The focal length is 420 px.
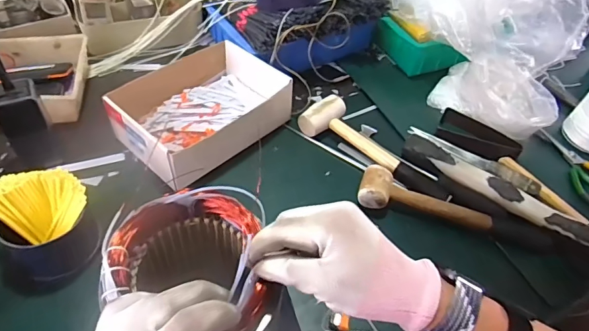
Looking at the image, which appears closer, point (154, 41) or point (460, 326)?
point (460, 326)

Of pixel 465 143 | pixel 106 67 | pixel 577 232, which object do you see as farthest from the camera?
pixel 106 67

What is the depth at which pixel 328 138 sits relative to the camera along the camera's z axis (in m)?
0.703

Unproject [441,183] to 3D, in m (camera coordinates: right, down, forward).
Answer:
(0.223, 0.026, 0.646)

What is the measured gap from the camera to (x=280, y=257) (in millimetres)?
330

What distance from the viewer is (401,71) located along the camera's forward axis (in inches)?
33.81

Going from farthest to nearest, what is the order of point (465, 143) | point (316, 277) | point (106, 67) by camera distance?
point (106, 67), point (465, 143), point (316, 277)

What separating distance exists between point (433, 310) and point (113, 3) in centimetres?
78.1

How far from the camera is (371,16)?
79.5cm

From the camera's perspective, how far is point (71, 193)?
513mm

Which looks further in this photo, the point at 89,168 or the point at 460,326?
the point at 89,168

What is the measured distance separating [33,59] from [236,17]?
36.3 cm

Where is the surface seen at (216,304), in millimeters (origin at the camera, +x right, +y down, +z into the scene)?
(-53, 95, 293)

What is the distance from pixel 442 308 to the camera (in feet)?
1.035

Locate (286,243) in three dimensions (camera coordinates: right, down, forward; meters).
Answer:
(-0.006, 0.059, 0.323)

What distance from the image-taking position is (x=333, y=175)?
660 mm

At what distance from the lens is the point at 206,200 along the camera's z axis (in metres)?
0.393

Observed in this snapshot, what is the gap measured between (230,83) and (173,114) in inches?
5.15

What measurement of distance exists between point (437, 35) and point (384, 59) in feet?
0.403

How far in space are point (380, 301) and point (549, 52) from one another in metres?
0.811

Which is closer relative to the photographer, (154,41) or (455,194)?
(455,194)

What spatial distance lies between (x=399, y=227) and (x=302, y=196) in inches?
5.73

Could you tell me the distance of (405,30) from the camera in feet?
2.753
